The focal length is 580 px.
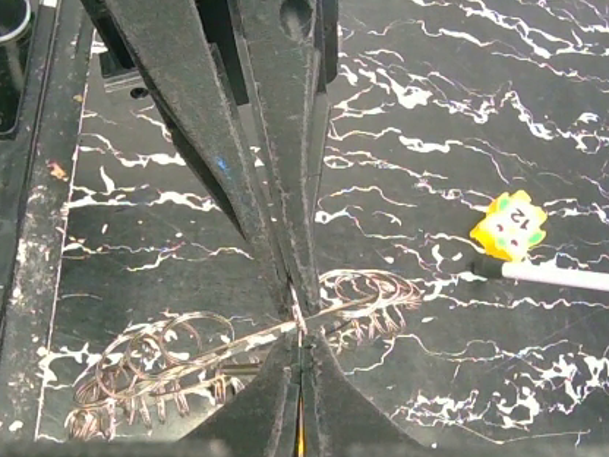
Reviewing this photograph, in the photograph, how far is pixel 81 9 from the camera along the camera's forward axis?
0.492 metres

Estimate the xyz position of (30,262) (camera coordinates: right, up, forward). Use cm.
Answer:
(-19.6, -2.5, 40.8)

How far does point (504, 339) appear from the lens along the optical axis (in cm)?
49.5

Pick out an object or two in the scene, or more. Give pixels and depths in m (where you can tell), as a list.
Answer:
- yellow dotted cube (510, 220): 0.521 m
- keyring (154, 366)

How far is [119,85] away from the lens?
19.0 cm

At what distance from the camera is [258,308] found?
43.8cm

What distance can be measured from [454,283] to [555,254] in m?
0.122

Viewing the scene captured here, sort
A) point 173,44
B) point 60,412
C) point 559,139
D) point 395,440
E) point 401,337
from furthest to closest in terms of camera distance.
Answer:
point 559,139
point 401,337
point 60,412
point 173,44
point 395,440

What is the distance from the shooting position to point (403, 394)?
44.8 centimetres

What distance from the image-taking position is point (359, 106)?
54.0 cm

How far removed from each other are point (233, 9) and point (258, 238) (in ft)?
0.184

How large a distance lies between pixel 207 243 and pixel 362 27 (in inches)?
11.06

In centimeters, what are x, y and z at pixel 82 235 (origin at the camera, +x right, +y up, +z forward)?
(-16.1, -0.5, 41.8)

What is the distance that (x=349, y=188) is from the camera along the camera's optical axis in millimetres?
503

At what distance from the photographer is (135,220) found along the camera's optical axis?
17.09 inches

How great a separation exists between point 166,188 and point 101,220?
2.18 inches

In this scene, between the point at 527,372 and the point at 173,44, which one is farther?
the point at 527,372

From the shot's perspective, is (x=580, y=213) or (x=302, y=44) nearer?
(x=302, y=44)
